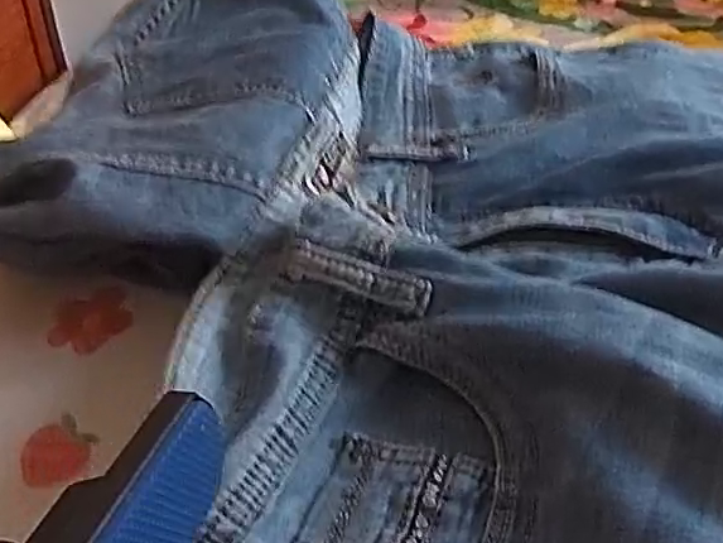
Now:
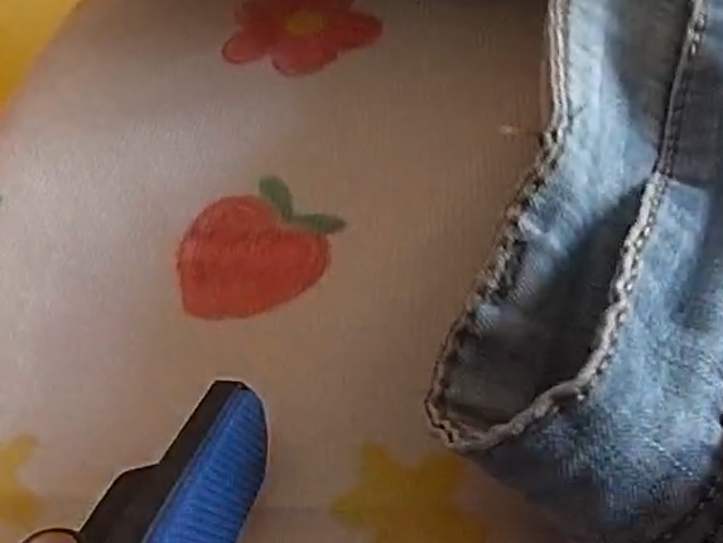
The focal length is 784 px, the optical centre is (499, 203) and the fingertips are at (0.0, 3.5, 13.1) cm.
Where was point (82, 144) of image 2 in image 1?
out of view
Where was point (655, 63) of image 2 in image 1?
[233, 347]
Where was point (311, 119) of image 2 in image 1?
[89, 379]
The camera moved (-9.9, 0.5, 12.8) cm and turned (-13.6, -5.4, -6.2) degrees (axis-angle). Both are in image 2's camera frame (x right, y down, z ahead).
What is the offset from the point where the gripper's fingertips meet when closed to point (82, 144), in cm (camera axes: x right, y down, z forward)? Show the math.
Same point in image 1: out of view, so can't triangulate
Estimated depth ≈ 17.2 cm
Right of the camera ≈ -10.2 cm
Down from the camera ≈ -1.4 cm
Offset = (right, down, depth) − fingertips = (-10.2, -1.4, 17.2) − (0.0, 3.5, 13.1) = (-10.2, -4.9, 4.1) cm
If I closed now, would that point be between the fingertips? no
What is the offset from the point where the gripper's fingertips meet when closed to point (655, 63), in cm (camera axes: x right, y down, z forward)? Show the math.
Same point in image 1: (233, 347)
Lens distortion: too large to triangulate
Estimated depth ≈ 14.4 cm
Right of the camera = (x − centre x) × depth / focal length = (655 − 499) × 14.4 / 784 = 2.9 cm
Down from the camera = (y − centre y) × depth / focal length = (63 − 203) × 14.4 / 784 = -2.6 cm
Offset = (right, down, depth) − fingertips = (2.9, -2.6, 14.4) − (0.0, 3.5, 13.1) = (2.9, -6.1, 1.3) cm
If I closed now, would that point be between the fingertips? no
